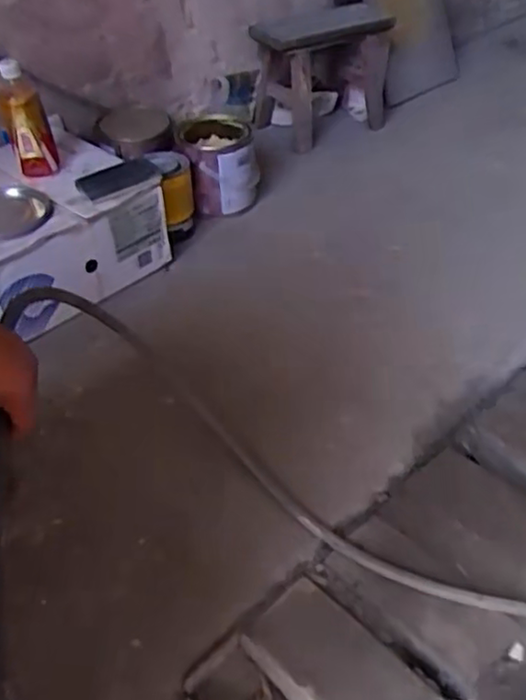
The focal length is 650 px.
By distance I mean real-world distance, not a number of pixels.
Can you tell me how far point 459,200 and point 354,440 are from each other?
684 mm

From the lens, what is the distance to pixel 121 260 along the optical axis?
1141mm

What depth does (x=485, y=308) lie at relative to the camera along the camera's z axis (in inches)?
44.93

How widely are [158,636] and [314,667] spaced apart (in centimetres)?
17.8

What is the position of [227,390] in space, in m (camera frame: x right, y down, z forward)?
(-0.055, 0.063, 1.000)

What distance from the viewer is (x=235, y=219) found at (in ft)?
4.418

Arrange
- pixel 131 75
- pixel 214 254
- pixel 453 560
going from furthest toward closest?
1. pixel 131 75
2. pixel 214 254
3. pixel 453 560

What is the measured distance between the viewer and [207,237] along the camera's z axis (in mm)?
1318

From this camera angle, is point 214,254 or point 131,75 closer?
point 214,254

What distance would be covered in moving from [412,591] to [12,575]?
475 millimetres

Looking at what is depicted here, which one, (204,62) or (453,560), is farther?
(204,62)

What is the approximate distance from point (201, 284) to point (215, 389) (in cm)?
27.5

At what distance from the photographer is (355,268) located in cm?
122.2

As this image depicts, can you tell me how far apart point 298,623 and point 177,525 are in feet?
0.677

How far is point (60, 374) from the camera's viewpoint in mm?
1113

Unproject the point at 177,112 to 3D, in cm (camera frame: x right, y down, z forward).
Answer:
(-20.0, -55.9, 153.9)

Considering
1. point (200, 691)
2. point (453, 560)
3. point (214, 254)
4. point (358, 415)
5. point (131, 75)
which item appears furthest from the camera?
point (131, 75)

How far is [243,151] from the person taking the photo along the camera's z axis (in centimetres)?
126.8

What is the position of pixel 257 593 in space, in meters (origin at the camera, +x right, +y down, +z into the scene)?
(-0.007, 0.287, 0.753)

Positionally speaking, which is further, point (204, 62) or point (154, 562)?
point (204, 62)

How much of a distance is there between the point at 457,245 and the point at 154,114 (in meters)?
0.667

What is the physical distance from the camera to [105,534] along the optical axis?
821 millimetres

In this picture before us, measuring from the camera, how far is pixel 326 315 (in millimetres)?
1116
